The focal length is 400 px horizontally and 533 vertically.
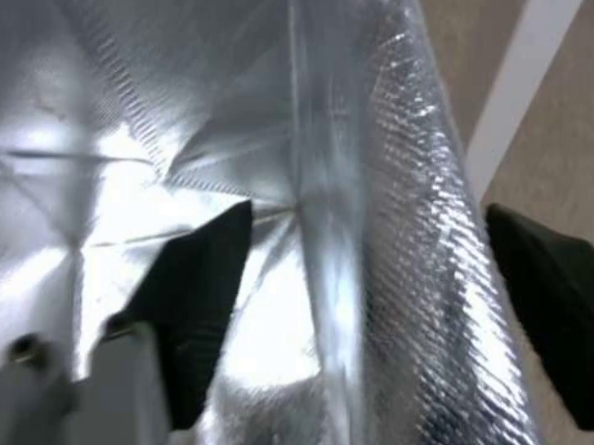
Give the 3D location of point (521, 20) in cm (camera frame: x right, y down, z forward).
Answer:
(9.9, -6.7, 16.4)

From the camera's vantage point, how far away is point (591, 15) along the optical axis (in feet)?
1.372

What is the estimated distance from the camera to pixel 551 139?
367mm

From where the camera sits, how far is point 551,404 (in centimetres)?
29.0

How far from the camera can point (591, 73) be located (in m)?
0.391

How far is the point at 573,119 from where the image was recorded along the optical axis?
0.372 m

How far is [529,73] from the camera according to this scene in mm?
178

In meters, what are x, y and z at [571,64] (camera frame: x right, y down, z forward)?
(0.297, -0.128, 0.396)

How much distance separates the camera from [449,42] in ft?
1.366

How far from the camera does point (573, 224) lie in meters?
0.331

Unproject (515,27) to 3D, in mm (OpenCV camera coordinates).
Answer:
(98, -66, 168)

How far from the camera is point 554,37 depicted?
0.535 feet

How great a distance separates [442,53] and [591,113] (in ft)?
0.517

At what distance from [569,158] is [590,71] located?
0.099m

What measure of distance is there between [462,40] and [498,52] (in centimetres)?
26.6
